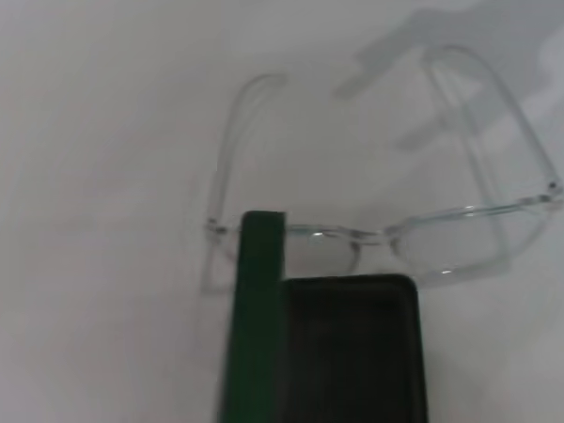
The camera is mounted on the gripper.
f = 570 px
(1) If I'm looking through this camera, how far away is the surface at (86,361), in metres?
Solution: approx. 0.283m
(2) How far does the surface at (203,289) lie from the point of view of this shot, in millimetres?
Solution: approx. 291mm
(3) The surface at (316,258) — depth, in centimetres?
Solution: approx. 28.7cm
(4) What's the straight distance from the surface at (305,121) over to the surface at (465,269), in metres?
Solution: approx. 0.127m
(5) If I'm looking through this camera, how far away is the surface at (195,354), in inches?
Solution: approx. 10.7in
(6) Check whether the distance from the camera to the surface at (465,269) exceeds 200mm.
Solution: yes
